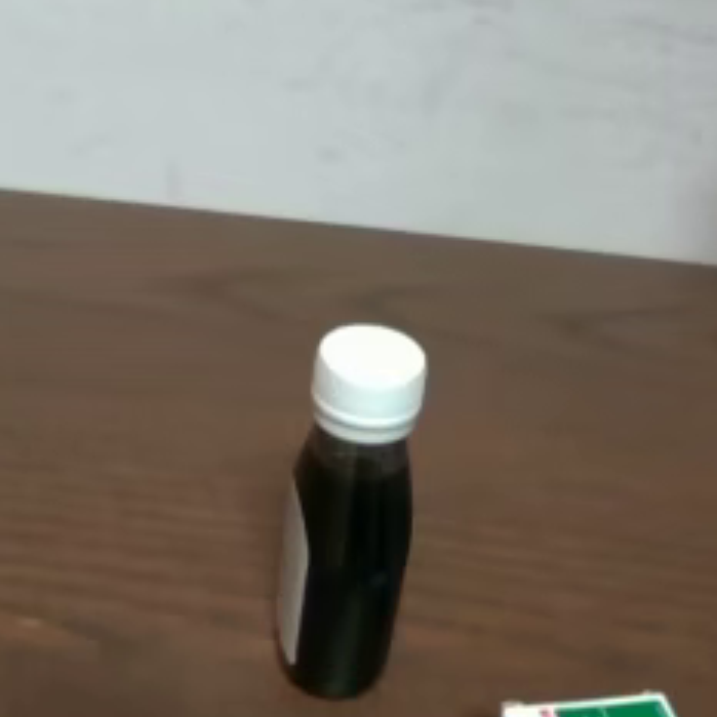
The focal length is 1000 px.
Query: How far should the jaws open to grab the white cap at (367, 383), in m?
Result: Around 0.028 m across.
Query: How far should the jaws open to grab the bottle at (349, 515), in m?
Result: Around 0.035 m across.
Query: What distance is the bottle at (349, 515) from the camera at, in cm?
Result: 27.6 cm or so.
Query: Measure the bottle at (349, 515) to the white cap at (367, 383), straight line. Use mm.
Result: About 40 mm.
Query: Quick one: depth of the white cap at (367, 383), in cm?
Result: Somewhere near 25.9 cm.
